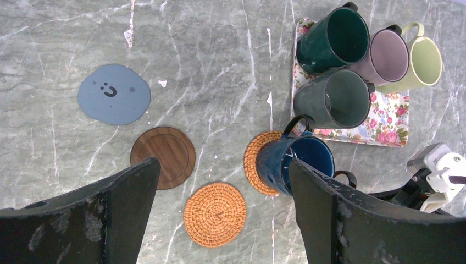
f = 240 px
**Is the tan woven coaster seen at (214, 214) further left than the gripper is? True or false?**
True.

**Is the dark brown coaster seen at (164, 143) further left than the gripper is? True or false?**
True.

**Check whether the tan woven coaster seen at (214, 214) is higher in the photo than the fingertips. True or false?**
False.

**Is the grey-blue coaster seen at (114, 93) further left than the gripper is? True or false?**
True.

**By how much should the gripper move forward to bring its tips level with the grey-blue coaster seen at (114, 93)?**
Roughly 6.5 in.

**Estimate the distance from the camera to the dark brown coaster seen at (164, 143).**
Roughly 13.4 in.

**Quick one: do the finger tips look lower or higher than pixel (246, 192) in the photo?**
Higher.

